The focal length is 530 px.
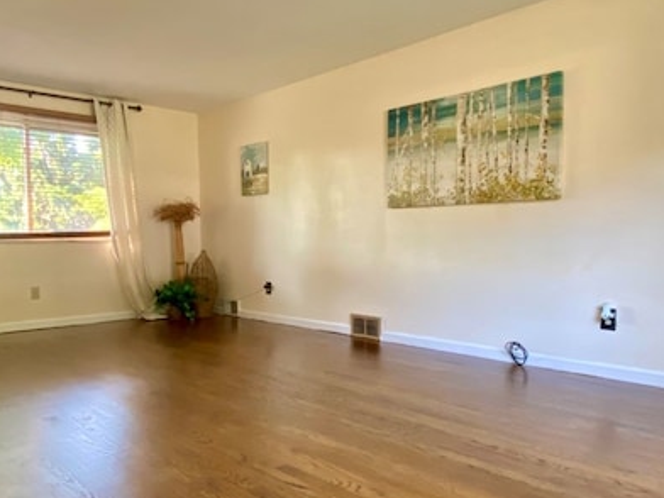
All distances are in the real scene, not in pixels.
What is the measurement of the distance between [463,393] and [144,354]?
7.63ft

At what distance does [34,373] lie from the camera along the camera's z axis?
3.36 meters

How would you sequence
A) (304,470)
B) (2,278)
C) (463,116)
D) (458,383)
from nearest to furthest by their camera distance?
(304,470), (458,383), (463,116), (2,278)

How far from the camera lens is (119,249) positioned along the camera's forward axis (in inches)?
214

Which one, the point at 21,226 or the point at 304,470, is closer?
the point at 304,470

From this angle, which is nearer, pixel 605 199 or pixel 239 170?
pixel 605 199

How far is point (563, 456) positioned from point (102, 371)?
8.95ft

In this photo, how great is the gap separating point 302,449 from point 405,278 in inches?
86.5

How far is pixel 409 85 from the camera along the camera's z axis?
398 centimetres

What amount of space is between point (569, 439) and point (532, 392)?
66 centimetres

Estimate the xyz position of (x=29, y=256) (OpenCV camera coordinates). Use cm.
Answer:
(-282, 8, 505)

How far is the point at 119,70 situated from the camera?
4.50m

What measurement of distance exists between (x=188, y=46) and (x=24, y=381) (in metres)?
2.51

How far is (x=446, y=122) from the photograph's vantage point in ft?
12.2

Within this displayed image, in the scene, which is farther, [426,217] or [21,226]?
[21,226]

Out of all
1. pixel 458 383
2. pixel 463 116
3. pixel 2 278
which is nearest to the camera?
pixel 458 383

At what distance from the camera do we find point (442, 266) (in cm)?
378

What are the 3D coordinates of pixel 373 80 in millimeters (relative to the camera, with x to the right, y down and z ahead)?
(335, -1331, 4237)

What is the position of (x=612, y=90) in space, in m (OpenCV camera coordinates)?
(1.57, -0.88, 2.94)

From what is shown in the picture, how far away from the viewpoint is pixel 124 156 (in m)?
5.47

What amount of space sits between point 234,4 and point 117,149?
108 inches

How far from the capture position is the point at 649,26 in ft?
9.22

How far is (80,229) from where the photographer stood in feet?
17.6
